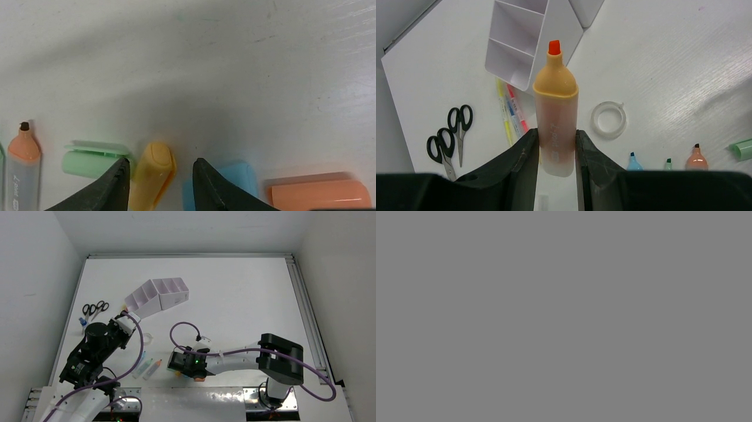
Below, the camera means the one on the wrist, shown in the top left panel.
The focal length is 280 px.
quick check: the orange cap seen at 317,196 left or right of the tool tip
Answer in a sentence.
In the photo, the orange cap seen at 317,196 is found to the right of the gripper.
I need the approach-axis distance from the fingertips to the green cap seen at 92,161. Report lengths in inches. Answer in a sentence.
In the pointing direction, the distance still to close between the jaws and the green cap seen at 92,161 is 0.4 inches.
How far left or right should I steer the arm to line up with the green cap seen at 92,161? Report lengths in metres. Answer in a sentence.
The sideways correction needed to align the end effector with the green cap seen at 92,161 is 0.041 metres to the left.
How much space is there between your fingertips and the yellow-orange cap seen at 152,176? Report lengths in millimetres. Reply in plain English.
Straight-line range from the fingertips to the yellow-orange cap seen at 152,176: 9 millimetres.
